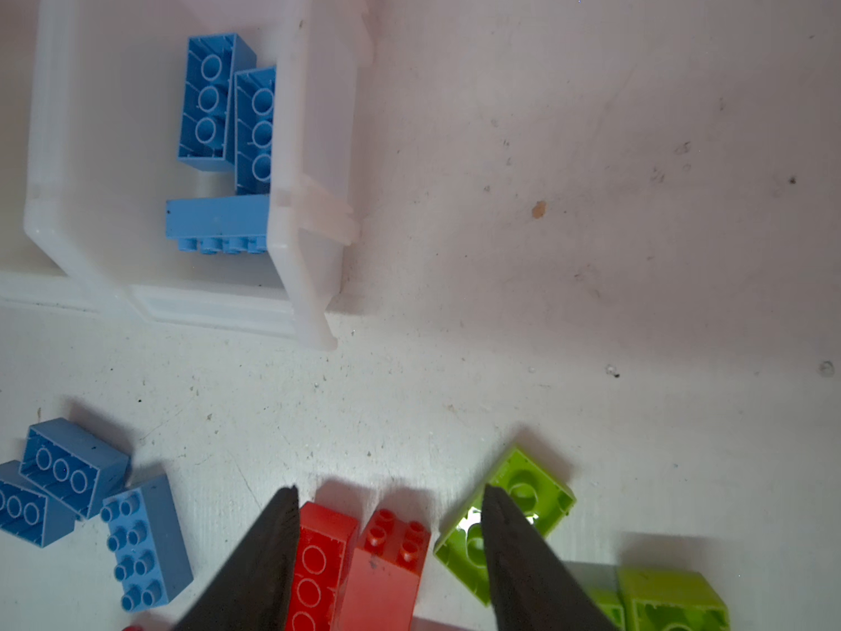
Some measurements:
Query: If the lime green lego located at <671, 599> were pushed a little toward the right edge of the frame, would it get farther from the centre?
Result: yes
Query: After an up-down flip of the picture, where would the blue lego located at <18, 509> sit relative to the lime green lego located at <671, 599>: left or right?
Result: left
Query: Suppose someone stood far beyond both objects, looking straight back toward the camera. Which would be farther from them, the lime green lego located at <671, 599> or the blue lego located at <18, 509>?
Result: the lime green lego
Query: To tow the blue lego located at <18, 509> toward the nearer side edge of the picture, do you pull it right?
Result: no
